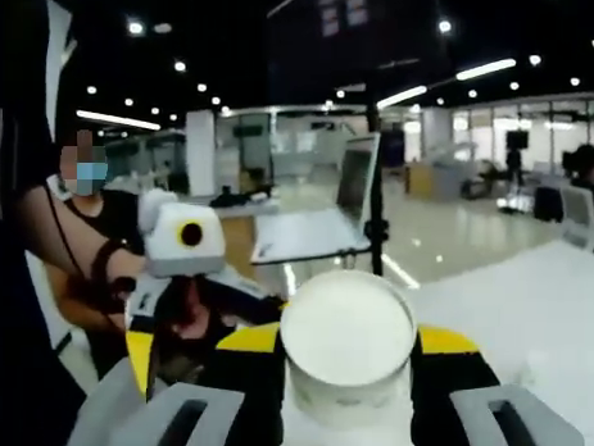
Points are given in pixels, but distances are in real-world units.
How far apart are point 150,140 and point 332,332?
22.305 ft

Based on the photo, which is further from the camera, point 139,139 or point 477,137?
point 139,139

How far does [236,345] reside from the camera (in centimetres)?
8.9

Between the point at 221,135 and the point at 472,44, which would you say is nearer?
the point at 472,44

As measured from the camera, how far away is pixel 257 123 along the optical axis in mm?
6145

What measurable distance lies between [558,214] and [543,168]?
159.4 cm

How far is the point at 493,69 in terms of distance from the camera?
300.3 cm

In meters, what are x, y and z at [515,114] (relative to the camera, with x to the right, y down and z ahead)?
(4.400, -2.238, 3.935)

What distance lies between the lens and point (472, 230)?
3.33 meters

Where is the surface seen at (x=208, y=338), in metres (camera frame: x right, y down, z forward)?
(-0.098, 0.123, 0.263)

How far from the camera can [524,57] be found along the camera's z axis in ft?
8.29

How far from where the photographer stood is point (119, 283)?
0.797ft

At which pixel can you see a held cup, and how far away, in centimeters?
(347,345), 9.2 centimeters

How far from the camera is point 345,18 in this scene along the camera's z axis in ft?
1.59

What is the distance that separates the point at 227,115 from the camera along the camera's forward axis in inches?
245.92

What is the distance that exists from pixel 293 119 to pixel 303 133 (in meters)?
0.41

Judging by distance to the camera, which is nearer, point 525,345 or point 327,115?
point 525,345

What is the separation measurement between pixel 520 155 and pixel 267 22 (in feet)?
15.19
